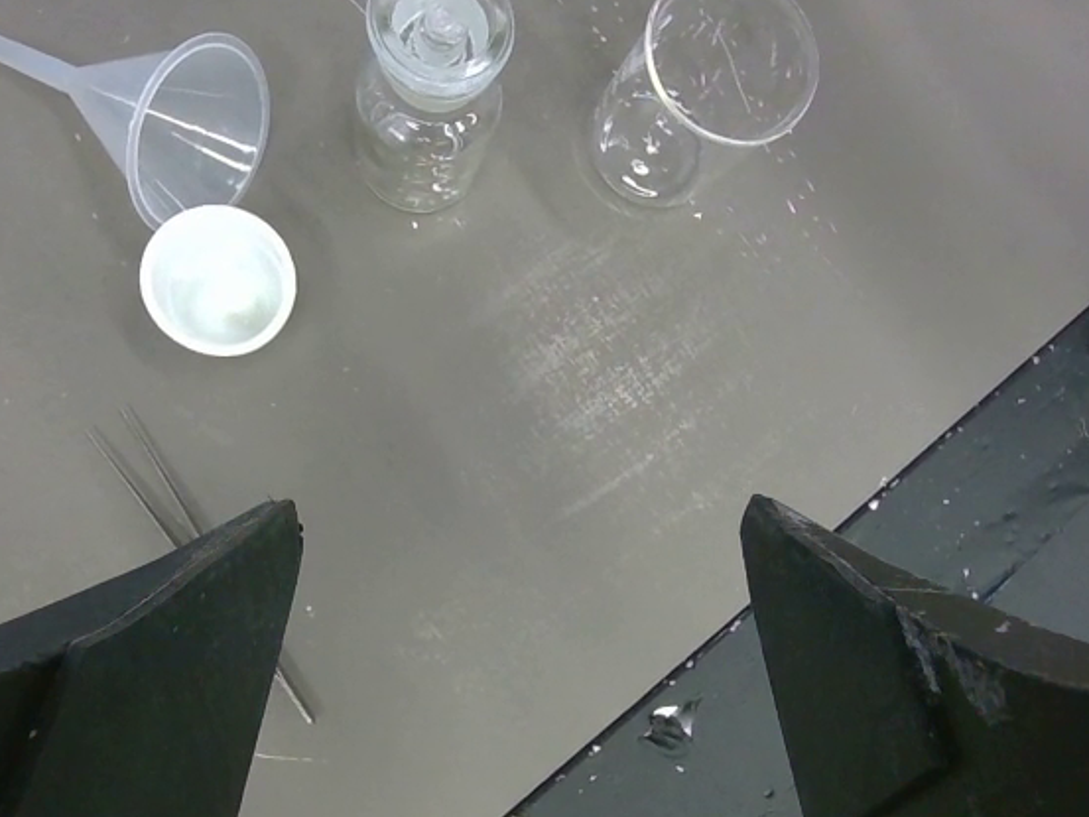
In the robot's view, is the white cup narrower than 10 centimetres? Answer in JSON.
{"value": true}

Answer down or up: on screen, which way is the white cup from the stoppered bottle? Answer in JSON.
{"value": "down"}

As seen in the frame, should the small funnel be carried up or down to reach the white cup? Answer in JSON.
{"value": "down"}

